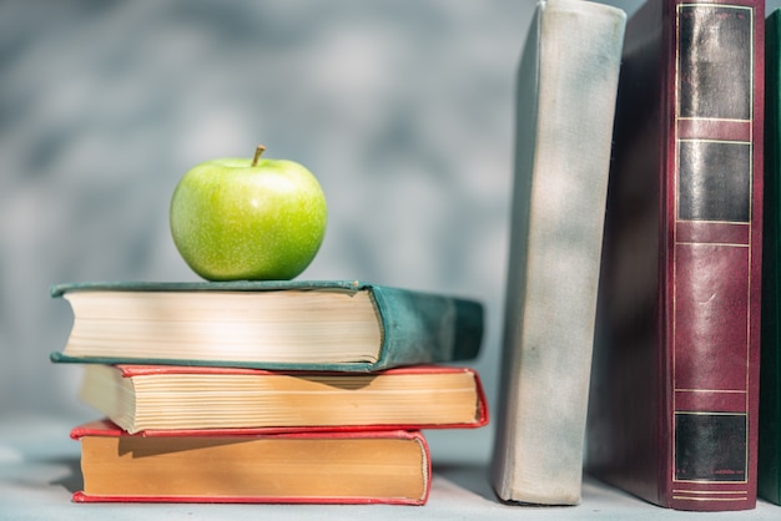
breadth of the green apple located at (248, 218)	3 inches.
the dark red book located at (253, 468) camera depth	29 inches.
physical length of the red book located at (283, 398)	8 inches.
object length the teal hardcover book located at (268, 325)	8 inches.
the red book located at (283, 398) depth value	29 inches.
